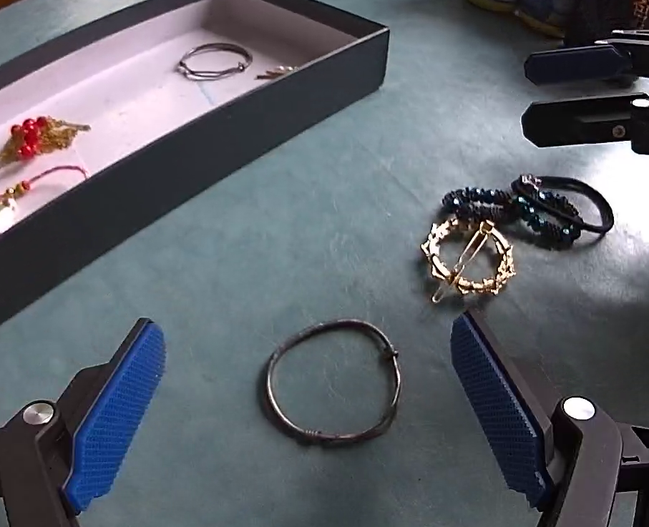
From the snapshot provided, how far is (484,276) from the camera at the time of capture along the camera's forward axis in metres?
0.177

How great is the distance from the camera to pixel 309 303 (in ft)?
0.552

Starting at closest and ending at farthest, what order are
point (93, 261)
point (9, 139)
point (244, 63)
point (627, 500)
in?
point (627, 500), point (93, 261), point (9, 139), point (244, 63)

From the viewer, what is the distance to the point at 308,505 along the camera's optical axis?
124mm

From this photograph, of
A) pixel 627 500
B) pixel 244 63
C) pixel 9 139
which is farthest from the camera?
pixel 244 63

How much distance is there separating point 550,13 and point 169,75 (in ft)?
1.088

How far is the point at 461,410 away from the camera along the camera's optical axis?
5.64 inches

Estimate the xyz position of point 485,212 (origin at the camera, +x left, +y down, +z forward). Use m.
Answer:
(-0.072, -0.022, 0.186)

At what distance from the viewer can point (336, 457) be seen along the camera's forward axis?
13.3 centimetres

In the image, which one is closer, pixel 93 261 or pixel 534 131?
pixel 534 131

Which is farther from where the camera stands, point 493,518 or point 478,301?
point 478,301

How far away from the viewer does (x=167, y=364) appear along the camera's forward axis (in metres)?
0.150

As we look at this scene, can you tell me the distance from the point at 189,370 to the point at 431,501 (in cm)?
9.4

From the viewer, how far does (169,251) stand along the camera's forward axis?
18.1 cm

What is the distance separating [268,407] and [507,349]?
0.297 ft

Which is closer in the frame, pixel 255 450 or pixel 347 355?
pixel 255 450

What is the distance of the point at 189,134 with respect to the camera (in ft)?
0.560

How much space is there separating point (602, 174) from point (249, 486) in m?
0.242

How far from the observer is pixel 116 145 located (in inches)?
8.56

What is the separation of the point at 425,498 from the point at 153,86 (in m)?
0.272

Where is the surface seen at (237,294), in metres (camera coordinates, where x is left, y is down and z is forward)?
(0.034, 0.012, 0.170)

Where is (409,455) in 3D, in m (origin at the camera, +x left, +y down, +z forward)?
(-0.028, 0.064, 0.134)

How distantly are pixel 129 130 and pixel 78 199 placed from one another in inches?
3.71
